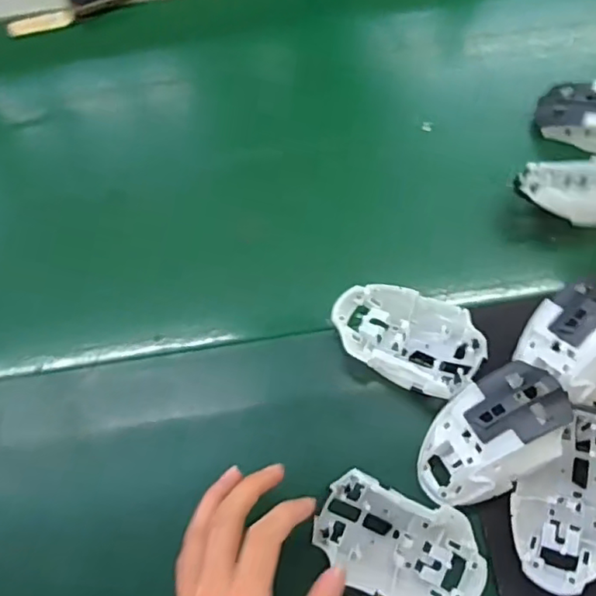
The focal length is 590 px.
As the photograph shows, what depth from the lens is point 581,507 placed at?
1.260ft

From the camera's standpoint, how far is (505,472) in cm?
37.4

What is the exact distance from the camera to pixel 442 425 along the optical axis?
1.306ft

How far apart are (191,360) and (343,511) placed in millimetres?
172

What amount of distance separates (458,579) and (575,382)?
0.151 metres

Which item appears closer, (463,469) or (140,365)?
(463,469)

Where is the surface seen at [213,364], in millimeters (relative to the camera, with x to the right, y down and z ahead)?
(-66, 54, 488)

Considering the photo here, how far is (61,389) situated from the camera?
473 millimetres

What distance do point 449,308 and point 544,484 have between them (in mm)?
140

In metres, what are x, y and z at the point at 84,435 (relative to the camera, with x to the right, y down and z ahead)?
(-0.163, 0.107, 0.473)

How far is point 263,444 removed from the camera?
499 mm

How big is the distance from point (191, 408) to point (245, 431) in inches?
1.92

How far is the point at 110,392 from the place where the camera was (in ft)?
1.559

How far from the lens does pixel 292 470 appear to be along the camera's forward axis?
1.626ft

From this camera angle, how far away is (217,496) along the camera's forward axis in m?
0.374

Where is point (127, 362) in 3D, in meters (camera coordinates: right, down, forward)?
(-0.133, 0.052, 0.484)

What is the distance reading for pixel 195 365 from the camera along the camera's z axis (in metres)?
0.486

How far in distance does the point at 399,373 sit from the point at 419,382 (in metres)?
0.017

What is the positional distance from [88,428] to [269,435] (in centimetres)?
14.1
